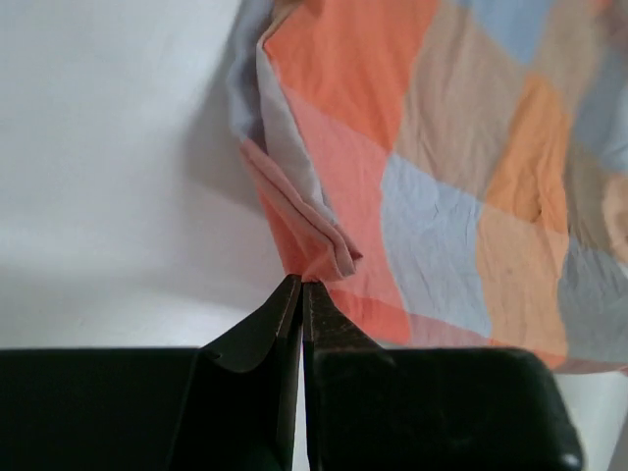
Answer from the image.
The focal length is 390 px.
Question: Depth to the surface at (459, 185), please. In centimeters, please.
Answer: Its depth is about 29 centimeters.

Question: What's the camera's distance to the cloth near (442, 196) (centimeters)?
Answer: I'd estimate 28 centimeters.

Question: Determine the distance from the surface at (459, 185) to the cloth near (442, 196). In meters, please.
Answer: Around 0.02 meters, point to point.

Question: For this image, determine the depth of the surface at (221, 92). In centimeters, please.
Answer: Looks like 18 centimeters.

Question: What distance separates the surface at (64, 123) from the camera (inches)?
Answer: 6 inches.

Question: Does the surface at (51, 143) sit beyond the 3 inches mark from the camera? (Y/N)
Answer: Y

